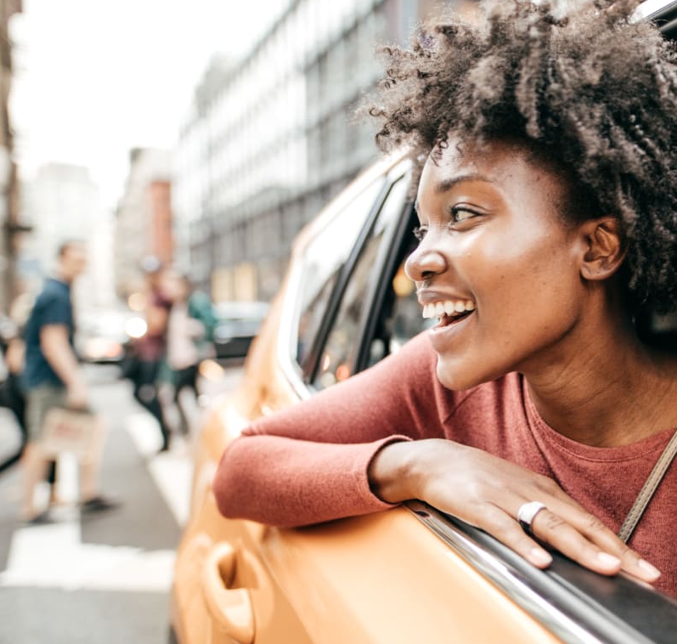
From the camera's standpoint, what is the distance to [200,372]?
7.66 meters

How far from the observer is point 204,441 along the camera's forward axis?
6.93 feet

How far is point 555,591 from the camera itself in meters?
0.77

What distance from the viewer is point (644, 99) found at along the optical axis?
1005 mm

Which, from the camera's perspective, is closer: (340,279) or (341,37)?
(340,279)

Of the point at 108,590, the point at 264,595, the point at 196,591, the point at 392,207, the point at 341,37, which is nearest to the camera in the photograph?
the point at 264,595

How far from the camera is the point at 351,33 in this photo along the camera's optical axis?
1204 inches

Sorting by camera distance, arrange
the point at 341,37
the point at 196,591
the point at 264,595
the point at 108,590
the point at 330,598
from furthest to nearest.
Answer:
1. the point at 341,37
2. the point at 108,590
3. the point at 196,591
4. the point at 264,595
5. the point at 330,598

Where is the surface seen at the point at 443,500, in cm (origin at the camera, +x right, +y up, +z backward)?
(15, -26, -99)

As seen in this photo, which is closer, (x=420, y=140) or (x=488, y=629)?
(x=488, y=629)

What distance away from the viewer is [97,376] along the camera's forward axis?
1446 cm

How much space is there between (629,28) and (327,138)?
3373cm

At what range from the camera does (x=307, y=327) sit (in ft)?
7.11

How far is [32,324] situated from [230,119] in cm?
4807

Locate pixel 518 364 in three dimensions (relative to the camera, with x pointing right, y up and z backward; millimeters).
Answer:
(287, -68, -1095)

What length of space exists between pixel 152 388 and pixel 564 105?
595 centimetres

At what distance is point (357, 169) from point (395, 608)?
2976cm

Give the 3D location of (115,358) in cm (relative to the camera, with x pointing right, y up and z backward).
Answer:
(-477, -79, -1497)

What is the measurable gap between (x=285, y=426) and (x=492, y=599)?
680mm

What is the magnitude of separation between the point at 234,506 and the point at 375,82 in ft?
2.83

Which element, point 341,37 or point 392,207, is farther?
point 341,37

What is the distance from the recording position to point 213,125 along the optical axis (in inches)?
2139

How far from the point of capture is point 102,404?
10504 millimetres
